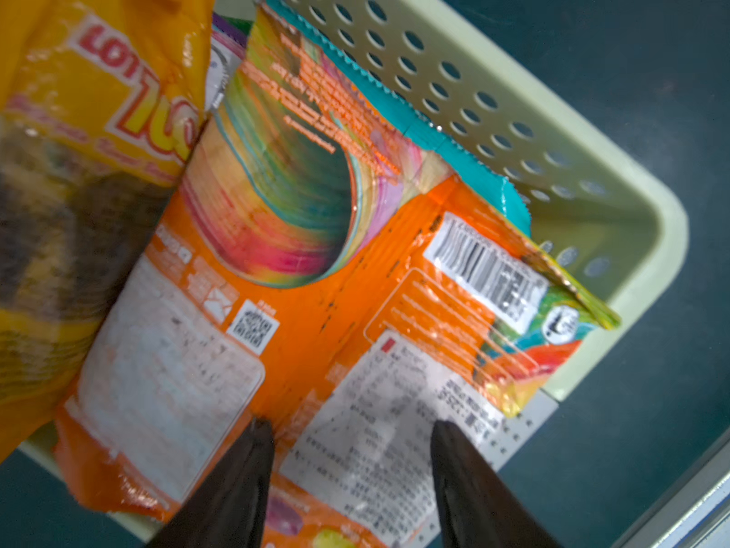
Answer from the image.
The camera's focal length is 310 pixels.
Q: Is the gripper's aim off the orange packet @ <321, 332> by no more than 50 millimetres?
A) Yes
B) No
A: A) Yes
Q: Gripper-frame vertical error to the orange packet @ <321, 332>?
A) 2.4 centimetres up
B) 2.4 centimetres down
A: A) 2.4 centimetres up
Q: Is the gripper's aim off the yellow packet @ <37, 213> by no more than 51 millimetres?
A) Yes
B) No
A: B) No
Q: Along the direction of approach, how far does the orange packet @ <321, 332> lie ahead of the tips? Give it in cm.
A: 1.9 centimetres
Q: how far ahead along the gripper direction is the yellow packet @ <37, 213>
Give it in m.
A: 0.019 metres
